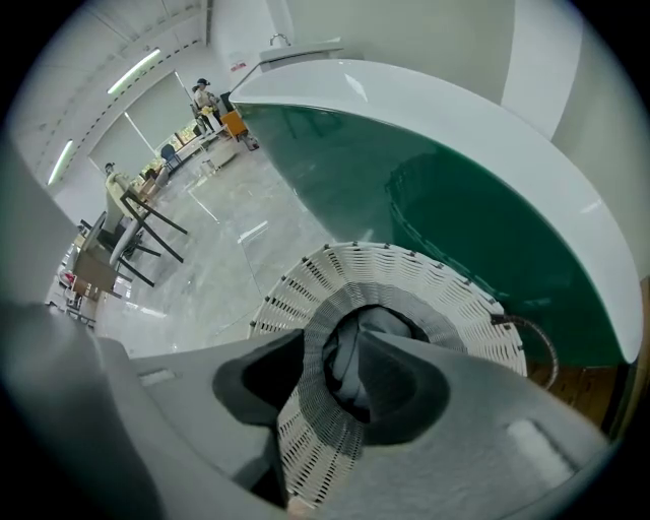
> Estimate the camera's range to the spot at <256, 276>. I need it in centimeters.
Approximately 74.8 centimeters.
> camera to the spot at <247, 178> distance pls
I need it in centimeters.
Its depth is about 132.7 centimeters.
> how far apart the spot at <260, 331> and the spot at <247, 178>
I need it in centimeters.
About 158.5 centimeters.
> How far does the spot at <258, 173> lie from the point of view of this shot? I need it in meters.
Around 1.330 meters.
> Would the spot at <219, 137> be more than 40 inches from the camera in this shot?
Yes.
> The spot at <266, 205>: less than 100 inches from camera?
Yes.
